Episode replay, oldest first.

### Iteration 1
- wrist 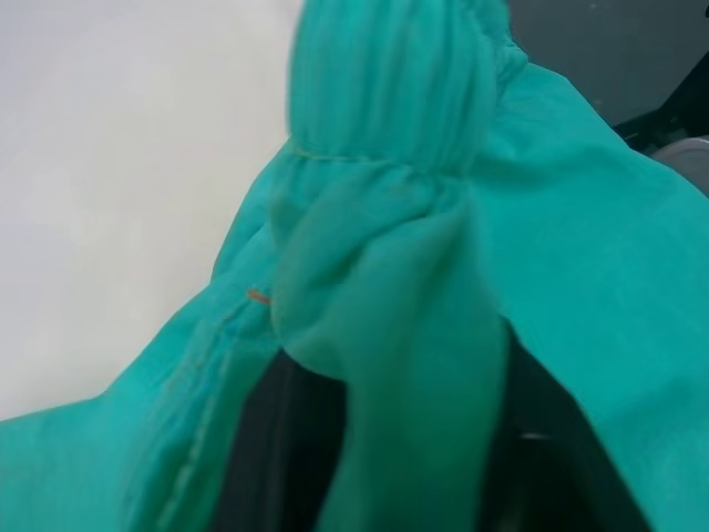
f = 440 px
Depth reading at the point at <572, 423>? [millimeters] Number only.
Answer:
64

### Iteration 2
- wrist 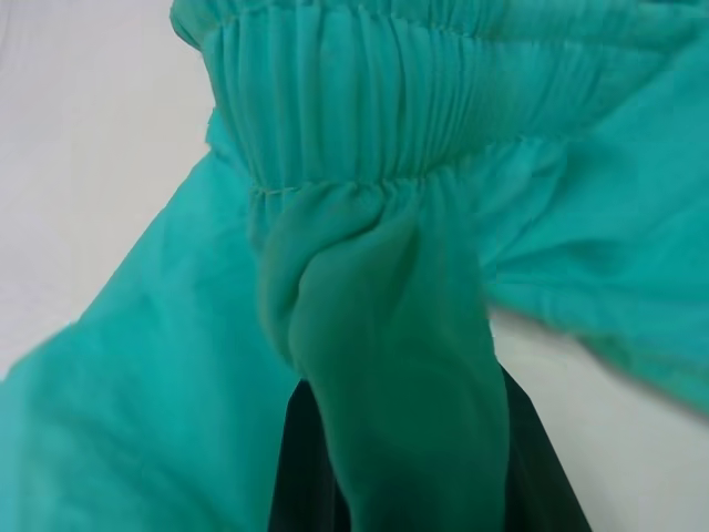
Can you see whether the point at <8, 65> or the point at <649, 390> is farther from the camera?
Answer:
point at <8, 65>
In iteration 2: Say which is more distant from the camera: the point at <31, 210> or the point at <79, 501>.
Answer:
point at <31, 210>
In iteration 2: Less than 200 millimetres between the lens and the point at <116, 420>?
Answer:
yes
